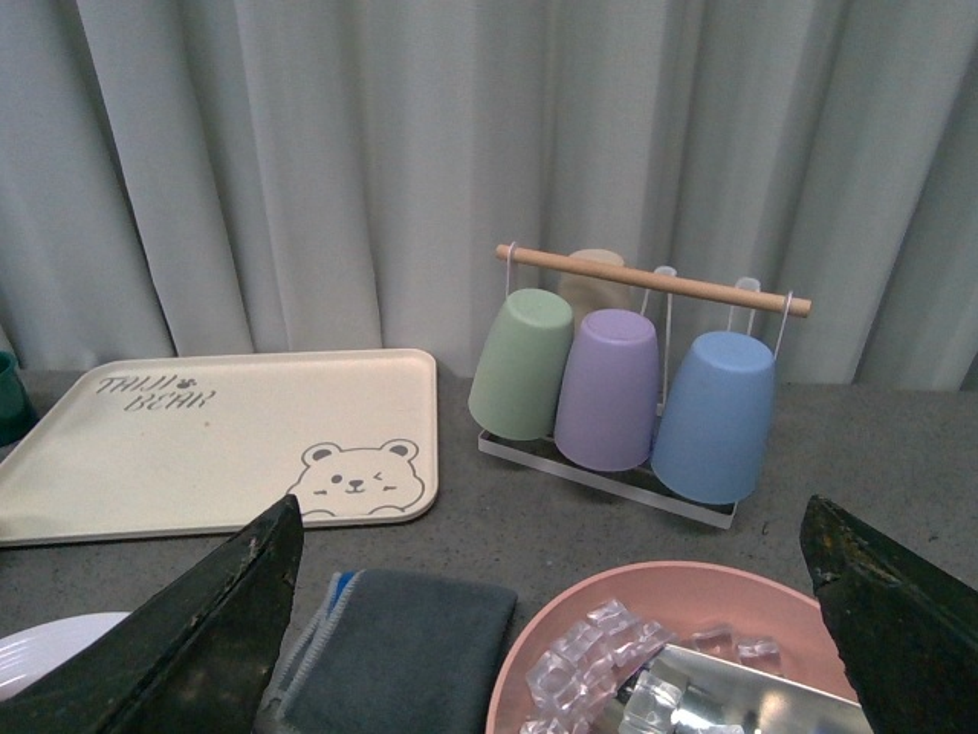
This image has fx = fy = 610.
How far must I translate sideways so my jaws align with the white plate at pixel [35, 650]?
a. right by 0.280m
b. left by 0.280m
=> b
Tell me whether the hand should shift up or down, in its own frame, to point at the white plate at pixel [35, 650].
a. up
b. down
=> b
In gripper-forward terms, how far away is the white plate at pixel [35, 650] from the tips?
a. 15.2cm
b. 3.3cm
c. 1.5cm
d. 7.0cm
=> a
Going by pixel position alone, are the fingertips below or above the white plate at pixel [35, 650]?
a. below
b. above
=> b
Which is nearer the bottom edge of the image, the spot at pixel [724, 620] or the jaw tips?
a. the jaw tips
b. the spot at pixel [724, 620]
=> b
